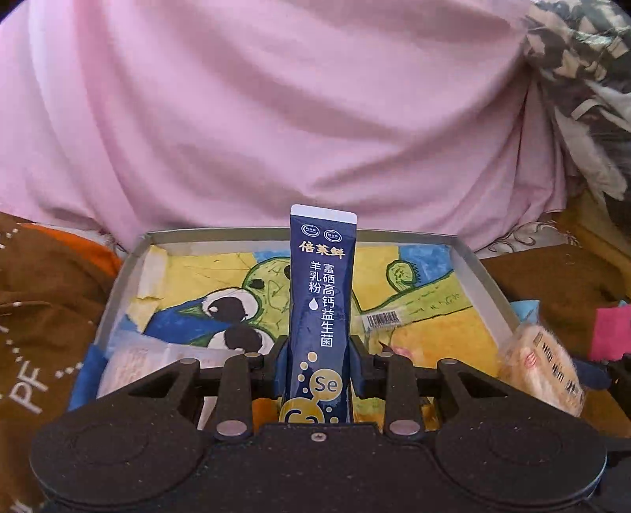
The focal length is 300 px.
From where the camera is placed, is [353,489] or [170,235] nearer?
[353,489]

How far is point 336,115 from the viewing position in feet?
0.864

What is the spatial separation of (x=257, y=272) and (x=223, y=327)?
71mm

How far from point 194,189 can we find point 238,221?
0.184ft

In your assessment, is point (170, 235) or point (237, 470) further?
point (170, 235)

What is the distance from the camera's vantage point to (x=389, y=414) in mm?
66

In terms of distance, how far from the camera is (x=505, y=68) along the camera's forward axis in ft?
0.884

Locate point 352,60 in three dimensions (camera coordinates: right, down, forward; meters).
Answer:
(0.036, -0.224, 0.253)

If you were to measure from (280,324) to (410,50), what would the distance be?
340mm

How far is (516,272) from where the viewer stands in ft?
0.926

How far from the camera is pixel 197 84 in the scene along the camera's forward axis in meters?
0.223

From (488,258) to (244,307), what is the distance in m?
0.289

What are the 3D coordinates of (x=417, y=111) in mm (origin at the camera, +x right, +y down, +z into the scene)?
(107, -176, 276)

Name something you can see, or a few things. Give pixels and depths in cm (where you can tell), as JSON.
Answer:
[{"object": "grey tray", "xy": [483, 276], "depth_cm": 27.8}, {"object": "rice cracker", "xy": [546, 369]}, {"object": "white wrapped packet", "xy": [134, 367], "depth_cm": 16.4}, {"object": "tall navy milk-powder stick", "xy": [322, 300], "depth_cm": 15.5}]

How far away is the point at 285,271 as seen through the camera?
0.947ft

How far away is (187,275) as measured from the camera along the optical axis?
271 mm

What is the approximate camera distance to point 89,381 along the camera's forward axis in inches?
5.75

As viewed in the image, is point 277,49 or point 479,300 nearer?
point 277,49
